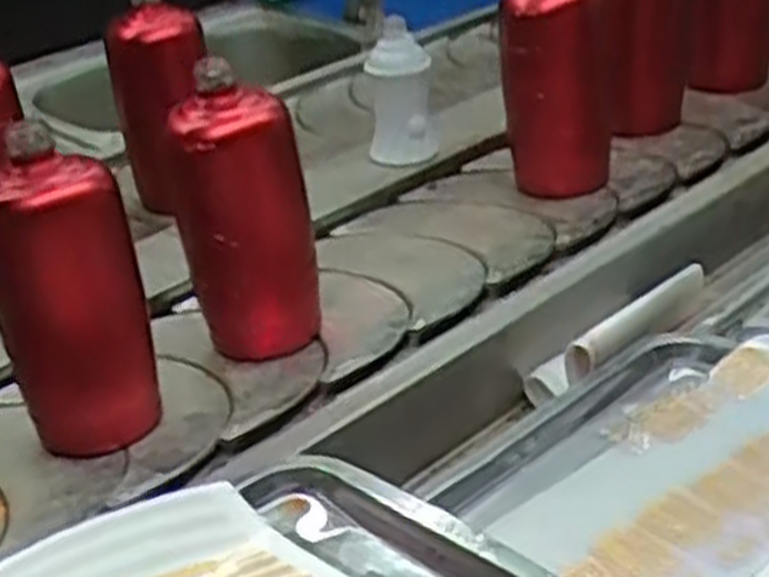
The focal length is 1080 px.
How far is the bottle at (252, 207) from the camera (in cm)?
68.7
